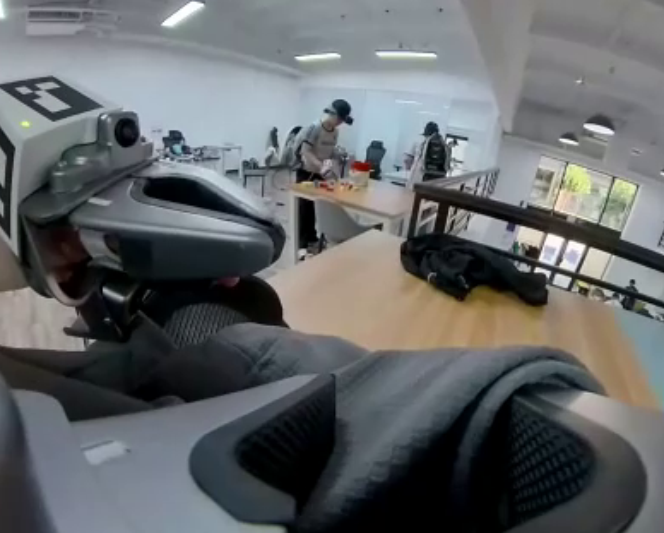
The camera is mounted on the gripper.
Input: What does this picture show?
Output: It shows a wide-angle view of a bright indoor workspace with gripper equipment and grey fabric up close, wooden tables beyond, and people in the background.
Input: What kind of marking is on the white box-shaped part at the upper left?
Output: It has black-and-white square patterns that look like printed tracking markers.
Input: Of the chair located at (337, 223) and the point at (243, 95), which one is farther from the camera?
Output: the point at (243, 95)
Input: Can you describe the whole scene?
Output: Grey and black gripper parts and dark grey fabric fill the foreground, with a black garment lying on a light wooden table behind them. Farther back, a person wearing dark headgear stands at another table with small colourful items on it, and someone else stands nearby. The room has white walls, ceiling lights, a dark railing and tall windows on the right.
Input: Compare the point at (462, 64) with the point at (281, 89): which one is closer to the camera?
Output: the point at (462, 64)
